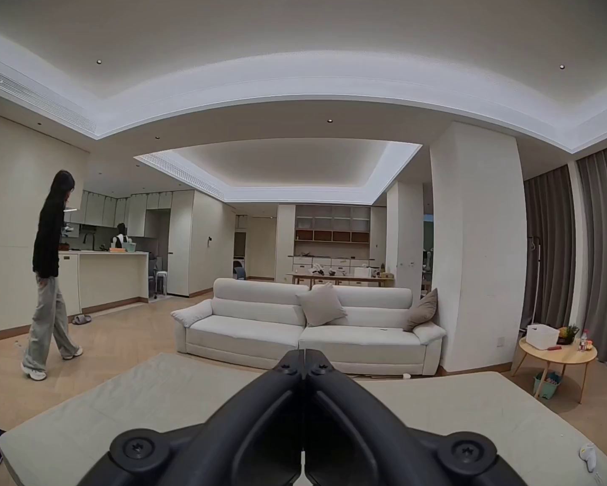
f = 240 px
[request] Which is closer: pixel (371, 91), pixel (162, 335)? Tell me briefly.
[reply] The closer one is pixel (371, 91).
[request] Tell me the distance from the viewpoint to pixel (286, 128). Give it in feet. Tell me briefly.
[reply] The camera is 7.5 ft from pixel (286, 128).
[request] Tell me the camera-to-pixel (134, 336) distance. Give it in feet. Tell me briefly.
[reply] Pixel (134, 336) sits about 7.6 ft away.
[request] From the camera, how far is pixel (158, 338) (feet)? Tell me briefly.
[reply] Approximately 7.8 ft.
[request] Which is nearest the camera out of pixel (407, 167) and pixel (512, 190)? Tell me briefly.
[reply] Pixel (512, 190) is nearer.
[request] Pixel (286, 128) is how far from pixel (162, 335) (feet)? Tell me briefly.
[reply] ~9.3 ft
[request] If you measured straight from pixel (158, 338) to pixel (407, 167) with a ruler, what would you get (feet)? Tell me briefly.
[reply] My estimate is 13.1 ft.
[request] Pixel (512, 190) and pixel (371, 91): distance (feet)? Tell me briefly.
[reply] ~5.2 ft
